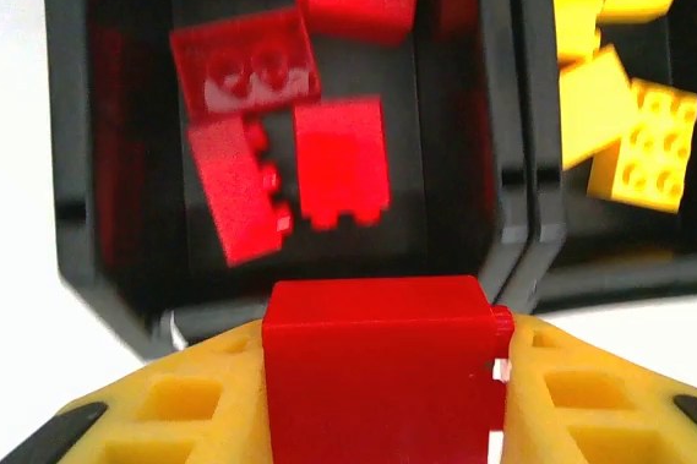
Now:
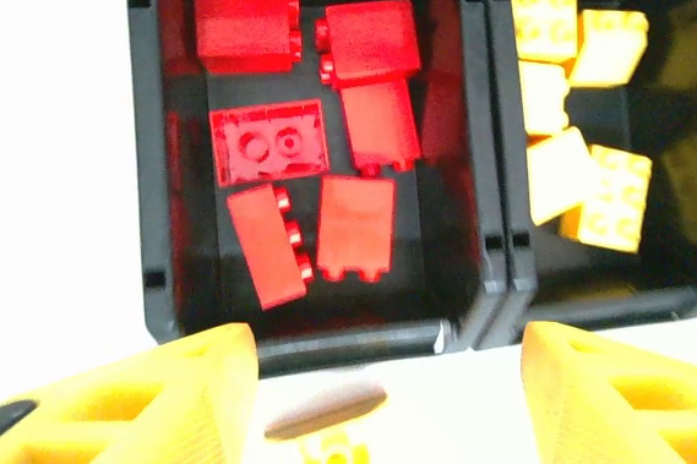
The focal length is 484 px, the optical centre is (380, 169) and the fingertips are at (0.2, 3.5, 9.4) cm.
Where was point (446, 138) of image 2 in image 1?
[455, 54]
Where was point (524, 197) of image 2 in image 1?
[556, 121]
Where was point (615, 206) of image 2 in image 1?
[655, 155]
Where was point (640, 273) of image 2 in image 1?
[683, 235]
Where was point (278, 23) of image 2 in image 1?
out of view
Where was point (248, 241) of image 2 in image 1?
[212, 186]
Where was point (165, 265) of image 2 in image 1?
[84, 194]
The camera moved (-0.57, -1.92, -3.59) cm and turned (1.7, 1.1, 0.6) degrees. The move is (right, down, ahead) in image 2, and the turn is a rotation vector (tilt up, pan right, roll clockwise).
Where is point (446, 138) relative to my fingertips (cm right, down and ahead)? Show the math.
Same point in image 1: (455, 54)
Lens distortion: small
Corrected for the turn = (455, 54) rotated by (-1.7, -1.1, -0.6) degrees = (444, 69)
Disparity in y = 69 − 138 = -69 px
Pixels from centre = 69 − 169 = -100 px
Depth = (focal length × move down − pixels from centre × move ahead) ÷ disparity = (484 × (-1.92) − (-100) × (-3.59)) ÷ (-69) = (-929.28 − 359) ÷ (-69) = -1288.28 ÷ (-69) = 18.7 cm
Right of the camera = (x − centre x) × depth ÷ focal length = (446 − 380) × 18.7 ÷ 484 = 2.6 cm
Down from the camera = (y − centre y) × depth ÷ focal length = (138 − 169) × 18.7 ÷ 484 = -1.2 cm
Offset = (right, down, depth) − fingertips = (2.6, -1.2, 18.7) − (0.2, 3.5, 9.4) = (2.4, -4.7, 9.3) cm
If I closed now, would that point be between the fingertips? no
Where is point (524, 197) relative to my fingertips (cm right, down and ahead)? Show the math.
Same point in image 1: (556, 121)
Lens distortion: small
Corrected for the turn = (556, 121) rotated by (-1.7, -1.1, -0.6) degrees = (545, 134)
Disparity in y = 134 − 197 = -63 px
Pixels from centre = 134 − 169 = -35 px
Depth = (focal length × move down − pixels from centre × move ahead) ÷ disparity = (484 × (-1.92) − (-35) × (-3.59)) ÷ (-63) = (-929.28 − 125.65) ÷ (-63) = -1054.93 ÷ (-63) = 16.7 cm
Right of the camera = (x − centre x) × depth ÷ focal length = (524 − 380) × 16.7 ÷ 484 = 5.0 cm
Down from the camera = (y − centre y) × depth ÷ focal length = (197 − 169) × 16.7 ÷ 484 = 1.0 cm
Offset = (right, down, depth) − fingertips = (5.0, 1.0, 16.7) − (0.2, 3.5, 9.4) = (4.8, -2.5, 7.3) cm
If I closed now, would that point be between the fingertips? no
